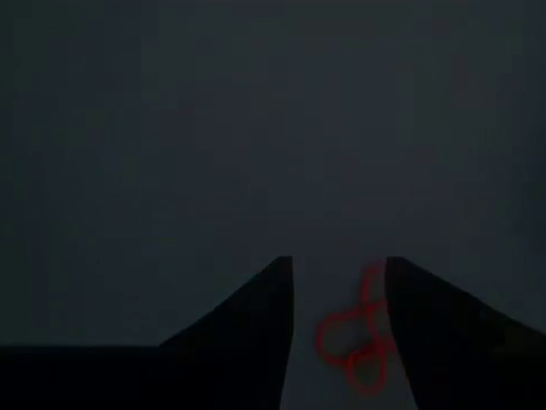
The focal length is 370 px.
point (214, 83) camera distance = 0.210 m
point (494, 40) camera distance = 0.219 m
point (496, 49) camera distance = 0.219 m
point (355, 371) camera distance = 0.189 m
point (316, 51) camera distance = 0.214 m
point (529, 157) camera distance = 0.209 m
